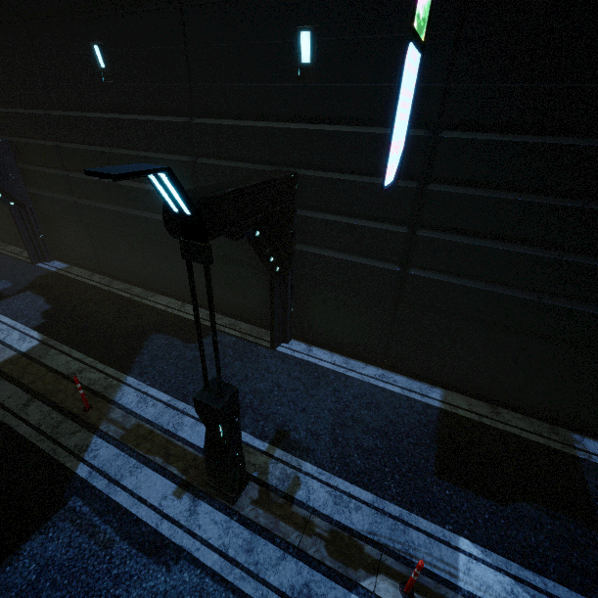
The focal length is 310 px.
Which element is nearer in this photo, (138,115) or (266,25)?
(266,25)

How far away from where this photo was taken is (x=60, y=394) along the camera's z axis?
7553 millimetres

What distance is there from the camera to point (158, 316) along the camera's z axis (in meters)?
10.6

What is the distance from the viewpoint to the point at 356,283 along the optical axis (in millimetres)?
7982

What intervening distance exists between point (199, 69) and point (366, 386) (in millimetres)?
8915

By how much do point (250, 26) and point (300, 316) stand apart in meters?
7.05

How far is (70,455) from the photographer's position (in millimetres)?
6277

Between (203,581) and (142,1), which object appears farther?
(142,1)

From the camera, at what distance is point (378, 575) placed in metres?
4.83

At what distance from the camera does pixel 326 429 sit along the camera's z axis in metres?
7.07

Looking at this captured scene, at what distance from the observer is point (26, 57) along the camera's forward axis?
9760 millimetres

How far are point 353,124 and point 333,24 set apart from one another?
5.79ft

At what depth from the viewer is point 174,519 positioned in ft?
17.7

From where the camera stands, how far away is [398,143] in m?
5.43

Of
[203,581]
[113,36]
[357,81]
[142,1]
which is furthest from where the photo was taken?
[113,36]

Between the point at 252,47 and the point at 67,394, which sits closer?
the point at 252,47

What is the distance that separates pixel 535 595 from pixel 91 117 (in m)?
14.7

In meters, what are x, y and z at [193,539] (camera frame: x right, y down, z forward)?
(-1.73, 3.95, 5.14)

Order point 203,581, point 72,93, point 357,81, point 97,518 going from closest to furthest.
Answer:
point 203,581
point 97,518
point 357,81
point 72,93

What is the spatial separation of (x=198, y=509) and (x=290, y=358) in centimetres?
433

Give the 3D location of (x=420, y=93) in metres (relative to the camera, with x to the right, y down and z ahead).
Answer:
(2.28, -3.86, 5.89)

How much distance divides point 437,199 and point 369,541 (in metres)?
6.38

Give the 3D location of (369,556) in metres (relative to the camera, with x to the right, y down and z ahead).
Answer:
(1.13, 4.12, 5.04)
